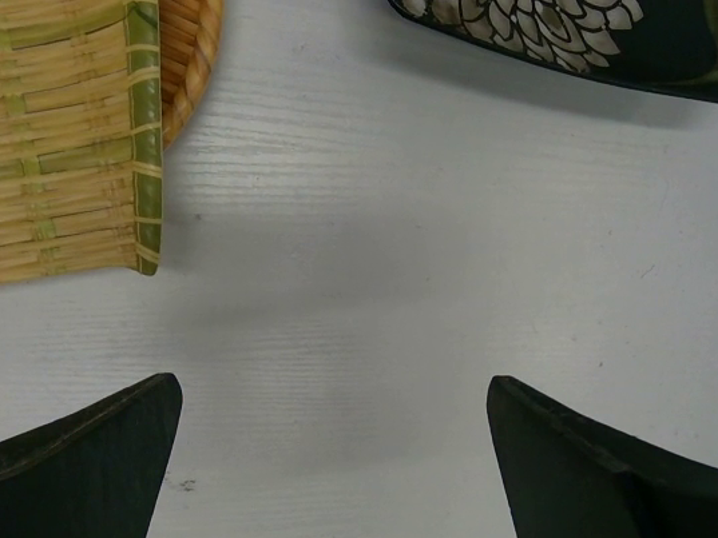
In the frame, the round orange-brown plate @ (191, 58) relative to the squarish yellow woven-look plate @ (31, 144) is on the right.
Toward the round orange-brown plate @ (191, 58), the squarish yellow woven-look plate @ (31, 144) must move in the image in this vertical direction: up.
